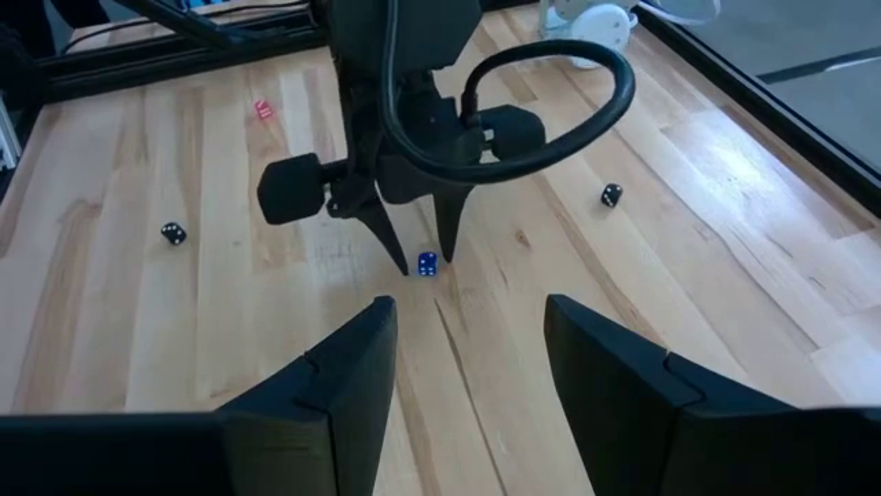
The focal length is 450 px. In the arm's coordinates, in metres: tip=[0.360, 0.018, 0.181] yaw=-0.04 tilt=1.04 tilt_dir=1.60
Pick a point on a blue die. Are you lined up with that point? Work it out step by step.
Blue die: pixel (428, 262)
Where the gripper would land if lowered straight down: (493, 486)
Offset right in the picture ≈ -0.038 m
Offset up in the picture ≈ 0.157 m
Picture right, in the arm's axes = (cos(yaw), sin(yaw)) = (cos(-0.04), sin(-0.04)) = (0.999, -0.040)
Picture up, in the arm's axes = (-sin(yaw), cos(yaw)) = (0.040, 0.999)
Move = offset right · picture right + offset up · picture up = -0.038 · (0.999, -0.040) + 0.157 · (0.040, 0.999) = (-0.032, 0.158) m
Target = tip + move = (0.360, 0.018) + (-0.032, 0.158) = (0.328, 0.176) m
Distance to move = √((-0.032)² + 0.158²) = 0.161 m
Lined up (within 0.02 m)? 0.161 ≥ 0.02, so no
